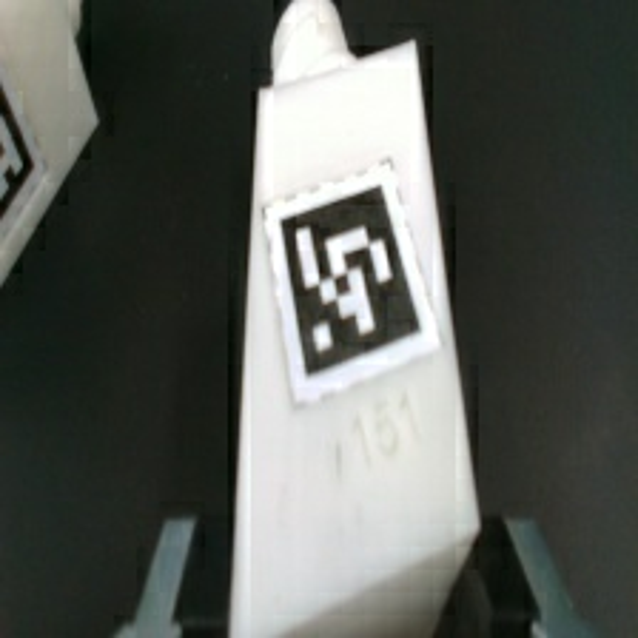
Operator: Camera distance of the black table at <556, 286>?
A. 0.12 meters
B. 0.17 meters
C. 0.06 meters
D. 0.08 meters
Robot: A
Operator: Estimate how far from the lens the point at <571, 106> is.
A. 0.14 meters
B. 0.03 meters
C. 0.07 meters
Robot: A
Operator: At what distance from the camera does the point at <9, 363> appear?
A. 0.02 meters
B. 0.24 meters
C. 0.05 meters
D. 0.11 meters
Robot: D
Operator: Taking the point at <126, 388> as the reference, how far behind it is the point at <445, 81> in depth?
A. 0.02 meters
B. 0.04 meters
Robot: B
